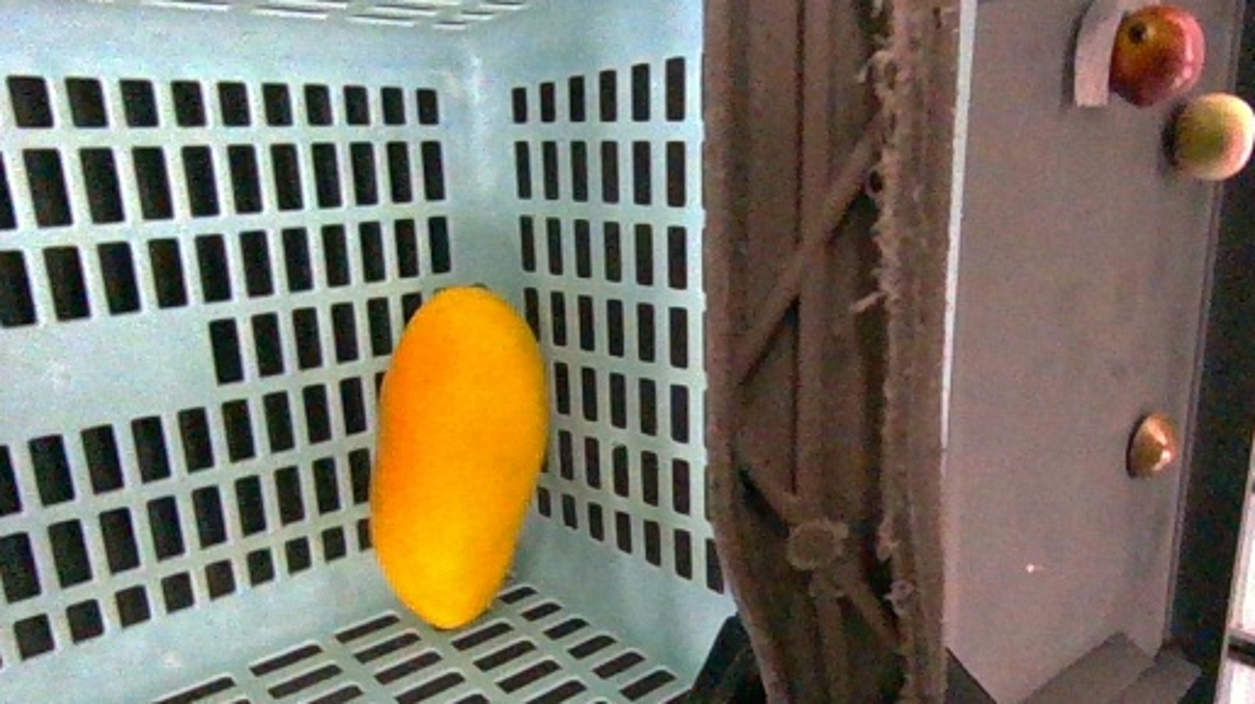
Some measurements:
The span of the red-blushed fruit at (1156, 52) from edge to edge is 80 mm.
